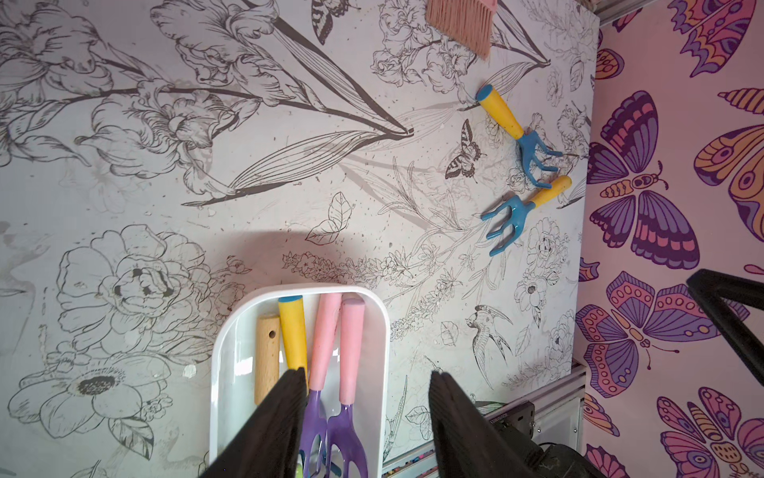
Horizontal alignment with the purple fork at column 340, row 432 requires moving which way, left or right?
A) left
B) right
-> A)
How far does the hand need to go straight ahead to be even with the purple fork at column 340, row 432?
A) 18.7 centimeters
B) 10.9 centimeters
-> B)
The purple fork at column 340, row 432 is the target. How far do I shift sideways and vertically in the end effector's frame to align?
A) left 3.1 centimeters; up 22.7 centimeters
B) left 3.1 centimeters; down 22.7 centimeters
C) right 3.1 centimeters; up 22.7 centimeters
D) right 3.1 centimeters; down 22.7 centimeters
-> B)
